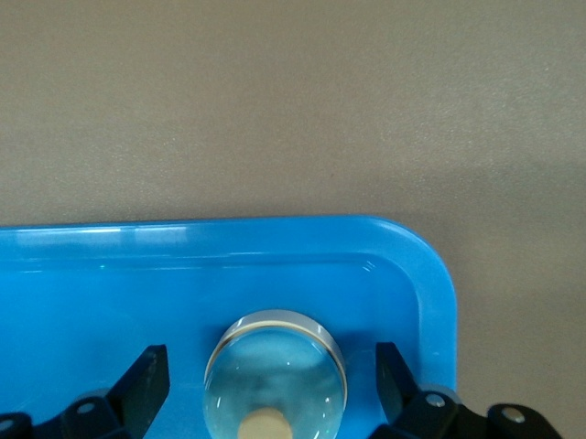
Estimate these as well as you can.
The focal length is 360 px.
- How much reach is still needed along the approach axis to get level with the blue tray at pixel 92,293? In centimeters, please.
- 1.0 cm or so.
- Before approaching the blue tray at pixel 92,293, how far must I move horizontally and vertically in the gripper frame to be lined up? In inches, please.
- Go 3.4 in to the left and 0.9 in up.
